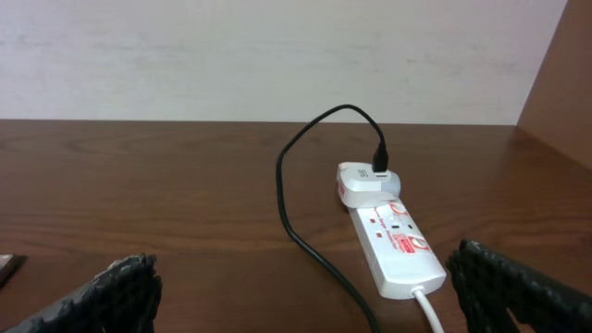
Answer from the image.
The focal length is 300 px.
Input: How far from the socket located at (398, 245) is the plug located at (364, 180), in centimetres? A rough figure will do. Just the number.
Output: 8
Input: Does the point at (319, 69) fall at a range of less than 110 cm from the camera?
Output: Yes.
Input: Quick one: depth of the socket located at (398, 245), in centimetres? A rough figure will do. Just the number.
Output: 30
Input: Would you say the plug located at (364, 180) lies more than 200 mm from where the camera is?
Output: Yes.
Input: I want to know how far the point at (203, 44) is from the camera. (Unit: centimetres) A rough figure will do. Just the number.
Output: 53
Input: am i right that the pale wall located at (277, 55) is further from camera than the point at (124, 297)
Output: Yes.
